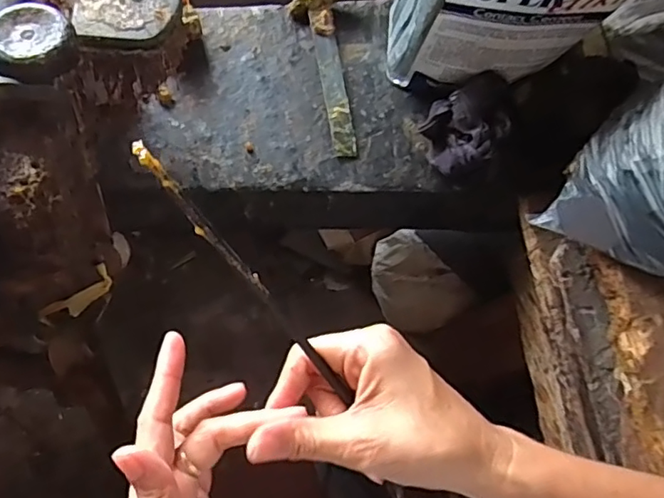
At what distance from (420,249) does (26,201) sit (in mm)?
725

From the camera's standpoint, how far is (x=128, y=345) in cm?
127.1

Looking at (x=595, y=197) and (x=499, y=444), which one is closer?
(x=499, y=444)

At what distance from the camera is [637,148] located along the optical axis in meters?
0.471

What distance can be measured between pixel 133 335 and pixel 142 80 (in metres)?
0.955

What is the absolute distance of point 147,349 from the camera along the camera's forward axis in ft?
4.195

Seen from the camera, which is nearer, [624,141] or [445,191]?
[624,141]

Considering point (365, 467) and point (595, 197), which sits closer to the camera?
point (365, 467)

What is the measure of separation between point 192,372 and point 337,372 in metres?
1.071

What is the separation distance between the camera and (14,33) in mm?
329

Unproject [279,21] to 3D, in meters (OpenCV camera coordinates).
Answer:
(-0.062, -0.267, 0.640)

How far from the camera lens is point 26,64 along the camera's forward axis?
0.320m

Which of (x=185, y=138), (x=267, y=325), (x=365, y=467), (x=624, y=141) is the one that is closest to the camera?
(x=365, y=467)

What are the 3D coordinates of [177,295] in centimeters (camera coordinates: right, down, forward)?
(-38.2, 11.3, 133.0)

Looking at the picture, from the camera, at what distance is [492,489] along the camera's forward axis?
0.915ft

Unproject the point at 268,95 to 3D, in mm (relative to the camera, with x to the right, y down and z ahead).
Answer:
(-73, -173, 616)

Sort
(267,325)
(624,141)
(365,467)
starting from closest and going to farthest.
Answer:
(365,467) < (624,141) < (267,325)

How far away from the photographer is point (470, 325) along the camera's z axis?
1.032m

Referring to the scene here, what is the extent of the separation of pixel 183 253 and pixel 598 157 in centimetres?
107.1

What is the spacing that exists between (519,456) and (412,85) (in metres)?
0.432

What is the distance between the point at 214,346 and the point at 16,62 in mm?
1054

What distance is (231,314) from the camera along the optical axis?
1.319m

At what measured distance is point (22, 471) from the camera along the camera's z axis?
1151 mm
